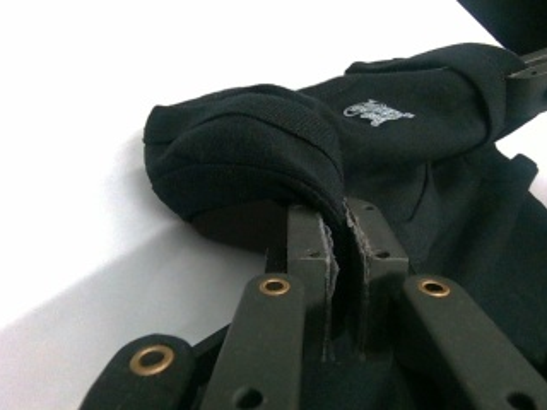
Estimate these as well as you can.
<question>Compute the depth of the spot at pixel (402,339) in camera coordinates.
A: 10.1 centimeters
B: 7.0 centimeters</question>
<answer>B</answer>
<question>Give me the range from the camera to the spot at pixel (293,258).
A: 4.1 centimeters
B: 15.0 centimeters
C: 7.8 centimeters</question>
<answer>C</answer>
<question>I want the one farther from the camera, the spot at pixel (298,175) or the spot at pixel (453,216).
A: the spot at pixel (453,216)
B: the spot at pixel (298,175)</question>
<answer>A</answer>
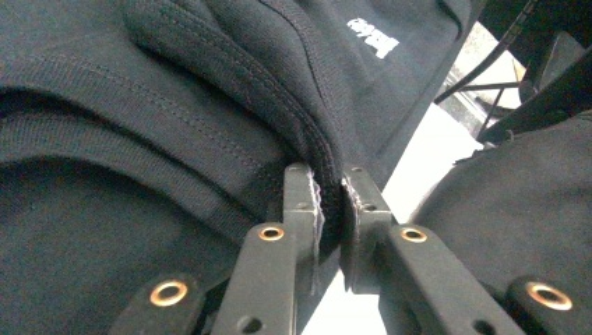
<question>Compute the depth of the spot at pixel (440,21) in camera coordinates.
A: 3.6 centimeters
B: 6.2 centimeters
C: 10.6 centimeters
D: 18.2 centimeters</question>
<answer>D</answer>
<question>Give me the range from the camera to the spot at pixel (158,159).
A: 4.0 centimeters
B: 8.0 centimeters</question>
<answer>B</answer>
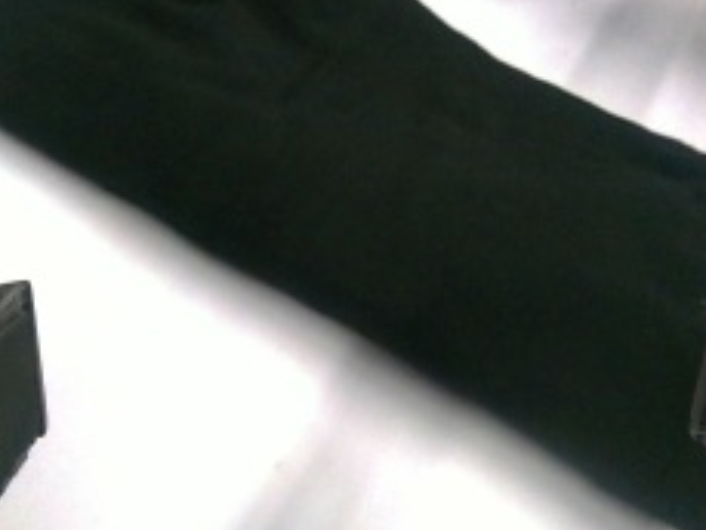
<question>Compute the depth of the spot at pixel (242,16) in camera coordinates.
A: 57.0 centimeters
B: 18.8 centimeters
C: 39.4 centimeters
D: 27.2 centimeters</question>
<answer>D</answer>
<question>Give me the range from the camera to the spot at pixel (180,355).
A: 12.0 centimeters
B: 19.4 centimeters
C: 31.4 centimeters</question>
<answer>B</answer>
